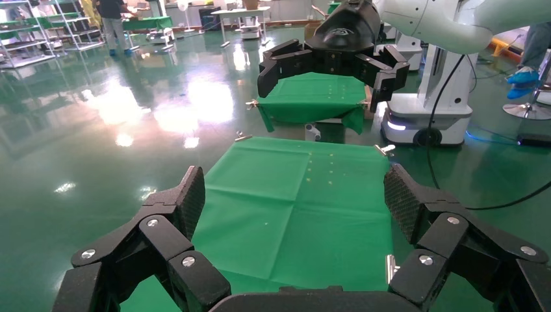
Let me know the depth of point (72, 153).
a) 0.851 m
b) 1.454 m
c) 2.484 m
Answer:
c) 2.484 m
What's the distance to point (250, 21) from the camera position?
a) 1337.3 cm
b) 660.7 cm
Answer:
b) 660.7 cm
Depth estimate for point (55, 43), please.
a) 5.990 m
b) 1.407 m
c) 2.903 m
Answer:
a) 5.990 m
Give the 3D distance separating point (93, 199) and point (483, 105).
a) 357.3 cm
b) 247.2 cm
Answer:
a) 357.3 cm
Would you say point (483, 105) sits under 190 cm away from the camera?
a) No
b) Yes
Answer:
a) No
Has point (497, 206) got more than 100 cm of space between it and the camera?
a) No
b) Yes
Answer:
b) Yes
